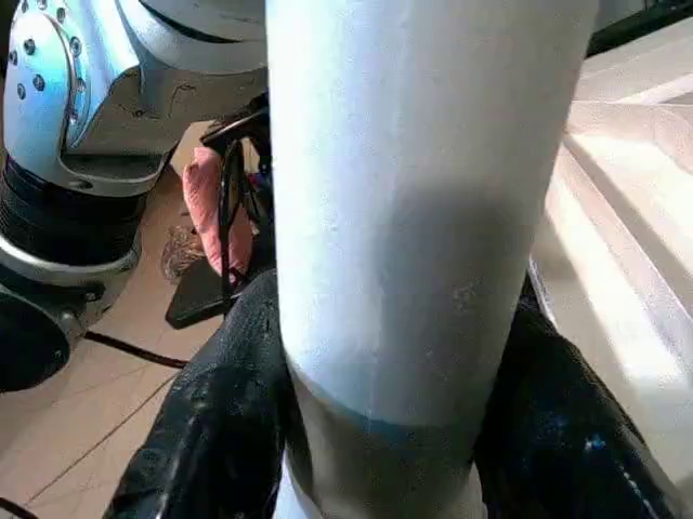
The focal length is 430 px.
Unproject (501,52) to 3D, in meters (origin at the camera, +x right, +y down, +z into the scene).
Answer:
(0.017, -0.023, 0.045)

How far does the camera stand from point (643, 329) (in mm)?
233

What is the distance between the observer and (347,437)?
0.236ft

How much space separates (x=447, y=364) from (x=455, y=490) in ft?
0.110

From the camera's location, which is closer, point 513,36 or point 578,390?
point 513,36

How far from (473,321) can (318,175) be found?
31 millimetres

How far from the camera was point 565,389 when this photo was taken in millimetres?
67

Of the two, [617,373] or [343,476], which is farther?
[617,373]

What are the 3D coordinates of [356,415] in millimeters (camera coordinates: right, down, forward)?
(2, 25, 69)

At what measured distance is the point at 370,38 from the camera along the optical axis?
0.150 ft

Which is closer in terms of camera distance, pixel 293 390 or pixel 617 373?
pixel 293 390

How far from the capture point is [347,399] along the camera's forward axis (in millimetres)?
68

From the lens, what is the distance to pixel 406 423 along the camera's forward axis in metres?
0.069

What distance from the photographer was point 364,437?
0.233ft

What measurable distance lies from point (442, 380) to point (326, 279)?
0.024 metres

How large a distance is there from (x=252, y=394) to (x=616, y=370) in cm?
22.2

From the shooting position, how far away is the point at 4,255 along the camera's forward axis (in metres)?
0.218

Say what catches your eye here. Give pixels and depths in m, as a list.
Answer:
- tube (417, 216): 0.053 m
